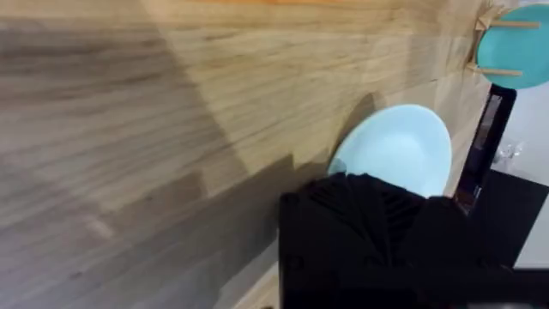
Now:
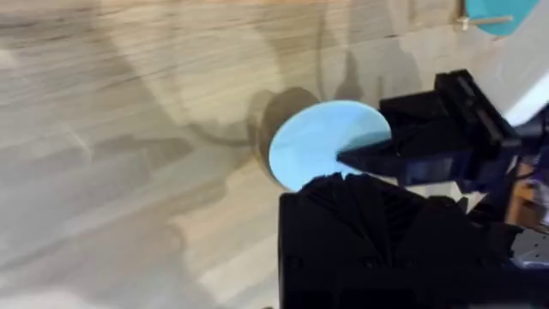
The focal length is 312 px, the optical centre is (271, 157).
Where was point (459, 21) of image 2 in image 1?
[470, 67]
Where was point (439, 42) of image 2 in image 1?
[453, 86]
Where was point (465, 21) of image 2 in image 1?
[474, 68]
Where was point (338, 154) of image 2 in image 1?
hidden
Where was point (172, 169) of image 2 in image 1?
[240, 265]
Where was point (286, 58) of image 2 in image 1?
[367, 106]
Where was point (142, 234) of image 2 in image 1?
out of view
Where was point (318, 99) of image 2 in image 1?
hidden
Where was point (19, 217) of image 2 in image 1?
out of view
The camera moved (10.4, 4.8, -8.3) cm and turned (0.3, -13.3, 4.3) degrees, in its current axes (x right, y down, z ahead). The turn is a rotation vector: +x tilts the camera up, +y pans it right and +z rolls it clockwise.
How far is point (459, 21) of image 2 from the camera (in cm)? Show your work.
Match in image 1: (470, 67)
Lens distortion: small
Without the rotation = (470, 67) rotated by (-0.3, 13.3, -4.3) degrees = (582, 30)
Disparity in x = 582 - 459 = 123 px
Pixels from centre = 582 - 271 = 311 px
Depth = (focal length · move right - pixels from centre · move ahead) / disparity = (312 · 10.4 - 311 · (-8.3)) / 123 = (3244.8 - (-2581.3)) / 123 = 5826.1 / 123 = 47.4 cm
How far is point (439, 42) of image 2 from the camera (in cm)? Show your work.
Match in image 1: (453, 86)
Lens distortion: small
Without the rotation = (453, 86) rotated by (-0.3, 13.3, -4.3) degrees = (560, 55)
Disparity in x = 560 - 439 = 121 px
Pixels from centre = 560 - 271 = 289 px
Depth = (focal length · move right - pixels from centre · move ahead) / disparity = (312 · 10.4 - 289 · (-8.3)) / 121 = (3244.8 - (-2398.7)) / 121 = 5643.5 / 121 = 46.6 cm
